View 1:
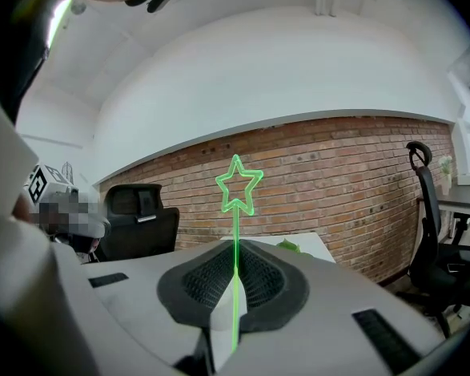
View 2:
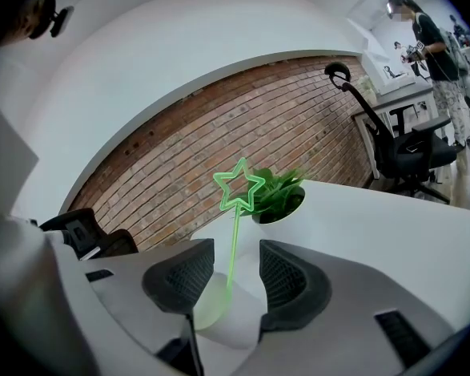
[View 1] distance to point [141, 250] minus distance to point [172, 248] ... -0.210 m
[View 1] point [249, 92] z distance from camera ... 0.628 m
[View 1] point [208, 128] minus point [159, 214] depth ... 0.136 m
